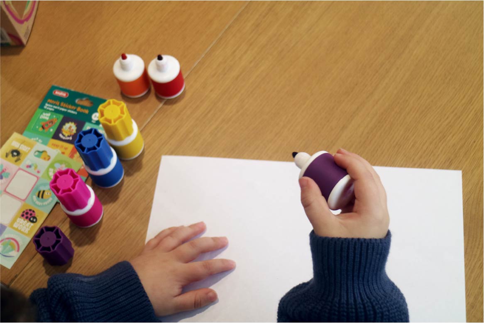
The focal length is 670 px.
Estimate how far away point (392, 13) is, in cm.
74.9
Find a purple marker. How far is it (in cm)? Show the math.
Location: (326, 177)
Edge pixels: (295, 151), (350, 201)
Apparent size = √((350 − 295)² + (201 − 151)²) = 74 px
Real size ≈ 6.3 cm
Depth = focal length × real size / apparent size = 670 × 6.3 / 74 = 57.0 cm
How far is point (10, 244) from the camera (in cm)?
65.3
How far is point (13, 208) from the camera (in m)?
0.67
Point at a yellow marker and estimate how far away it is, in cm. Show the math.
Location: (120, 129)
Edge pixels: (106, 101), (135, 157)
Apparent size = √((135 − 106)² + (157 − 101)²) = 63 px
Real size ≈ 6.2 cm
Depth = focal length × real size / apparent size = 670 × 6.2 / 63 = 65.9 cm
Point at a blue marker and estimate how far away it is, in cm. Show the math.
Location: (99, 158)
Edge pixels: (82, 130), (115, 185)
Apparent size = √((115 − 82)² + (185 − 130)²) = 64 px
Real size ≈ 6.1 cm
Depth = focal length × real size / apparent size = 670 × 6.1 / 64 = 63.9 cm
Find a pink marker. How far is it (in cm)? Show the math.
Location: (76, 198)
Edge pixels: (57, 171), (95, 223)
Apparent size = √((95 − 57)² + (223 − 171)²) = 64 px
Real size ≈ 6.1 cm
Depth = focal length × real size / apparent size = 670 × 6.1 / 64 = 63.9 cm
